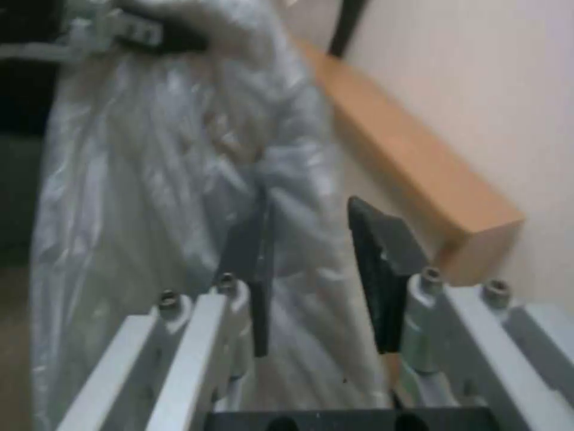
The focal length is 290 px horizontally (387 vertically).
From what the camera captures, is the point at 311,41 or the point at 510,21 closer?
the point at 510,21

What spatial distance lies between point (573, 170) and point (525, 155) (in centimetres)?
6.0

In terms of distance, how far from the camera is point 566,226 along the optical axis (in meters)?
0.437

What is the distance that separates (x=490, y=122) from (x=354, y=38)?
13.83 inches

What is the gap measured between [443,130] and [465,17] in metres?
0.155

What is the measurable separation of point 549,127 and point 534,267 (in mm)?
168

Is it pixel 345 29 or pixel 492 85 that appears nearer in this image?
pixel 492 85

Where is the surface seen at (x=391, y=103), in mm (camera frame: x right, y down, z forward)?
(214, -171, 592)

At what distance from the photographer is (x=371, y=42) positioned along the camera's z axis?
681 millimetres

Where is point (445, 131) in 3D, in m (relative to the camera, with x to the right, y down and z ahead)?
(0.307, -0.121, 0.562)

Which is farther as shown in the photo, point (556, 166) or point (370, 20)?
point (370, 20)

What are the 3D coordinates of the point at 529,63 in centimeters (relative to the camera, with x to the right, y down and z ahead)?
(39.2, -18.4, 46.4)

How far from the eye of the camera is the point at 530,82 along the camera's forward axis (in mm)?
464

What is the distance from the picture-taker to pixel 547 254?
1.489ft

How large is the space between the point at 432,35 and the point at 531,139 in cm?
23.4

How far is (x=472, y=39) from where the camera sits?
1.713 ft

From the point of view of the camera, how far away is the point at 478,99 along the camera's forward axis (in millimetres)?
520

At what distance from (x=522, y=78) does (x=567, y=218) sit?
0.180m

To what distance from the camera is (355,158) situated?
0.345 meters

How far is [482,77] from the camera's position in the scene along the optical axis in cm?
51.3

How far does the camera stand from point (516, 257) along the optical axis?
19.00 inches
